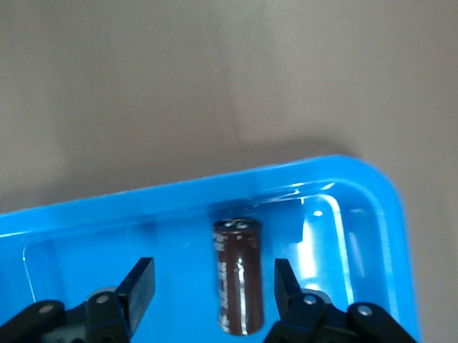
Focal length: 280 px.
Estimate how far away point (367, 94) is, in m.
0.165
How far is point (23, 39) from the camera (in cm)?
17.7
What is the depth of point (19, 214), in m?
0.153
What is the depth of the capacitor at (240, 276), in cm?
16.0
